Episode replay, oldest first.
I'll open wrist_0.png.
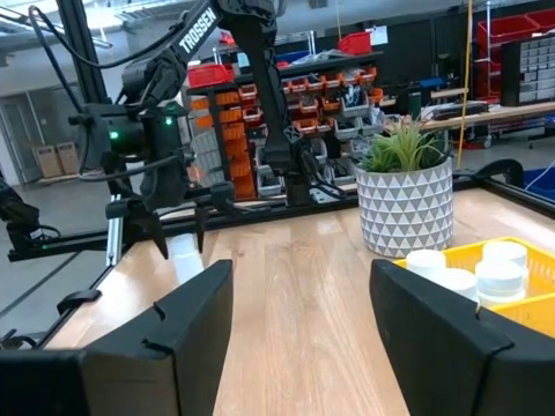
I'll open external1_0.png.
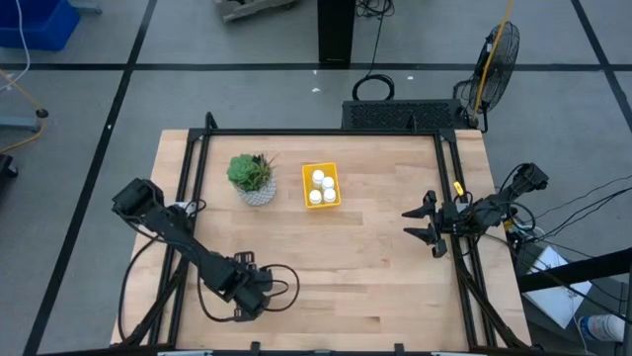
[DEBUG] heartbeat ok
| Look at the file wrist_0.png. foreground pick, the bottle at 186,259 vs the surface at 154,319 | The surface at 154,319 |
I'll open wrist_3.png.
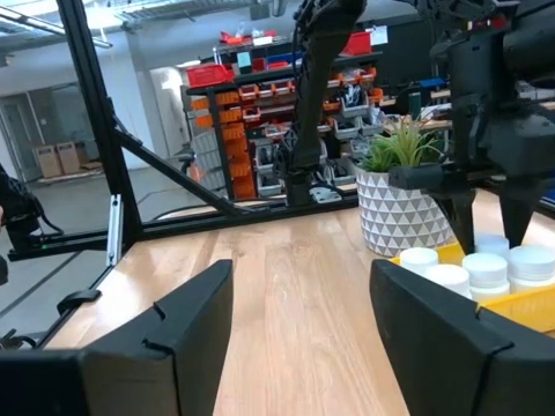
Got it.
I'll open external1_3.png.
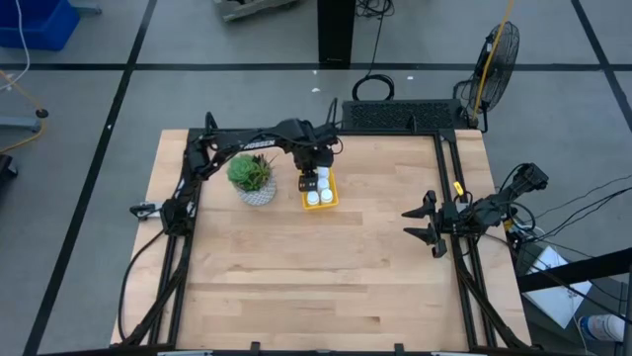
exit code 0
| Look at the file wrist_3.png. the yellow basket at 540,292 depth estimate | 31.9 cm |
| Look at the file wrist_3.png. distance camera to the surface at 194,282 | 8.6 cm |
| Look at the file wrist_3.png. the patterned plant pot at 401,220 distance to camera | 51.4 cm |
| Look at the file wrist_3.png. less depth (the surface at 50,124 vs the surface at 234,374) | The surface at 234,374 |
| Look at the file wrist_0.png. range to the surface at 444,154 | 52.3 cm |
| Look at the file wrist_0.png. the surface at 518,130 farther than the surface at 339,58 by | 178.5 cm |
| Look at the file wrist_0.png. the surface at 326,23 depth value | 406.7 cm |
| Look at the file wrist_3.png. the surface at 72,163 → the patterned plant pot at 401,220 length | 530.0 cm |
